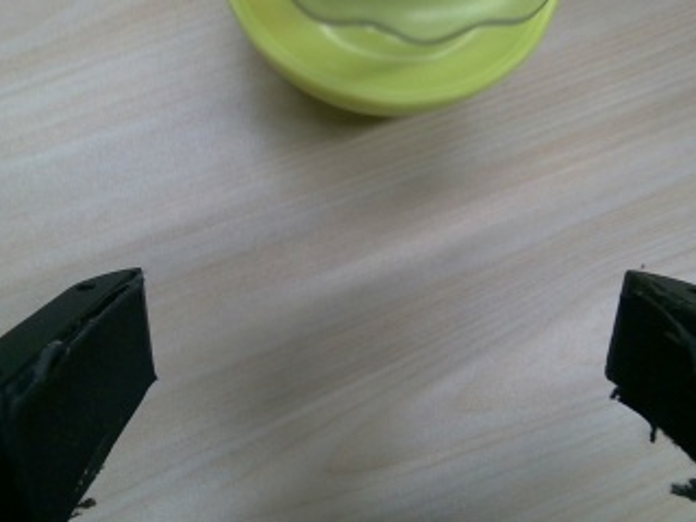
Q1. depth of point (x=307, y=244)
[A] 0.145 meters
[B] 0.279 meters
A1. A

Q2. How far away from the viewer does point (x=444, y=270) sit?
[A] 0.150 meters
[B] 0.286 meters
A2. A

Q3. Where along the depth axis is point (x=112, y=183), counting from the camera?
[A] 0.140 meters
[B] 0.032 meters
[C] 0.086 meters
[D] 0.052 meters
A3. A

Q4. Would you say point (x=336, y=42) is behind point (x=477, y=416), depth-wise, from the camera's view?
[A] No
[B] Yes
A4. A

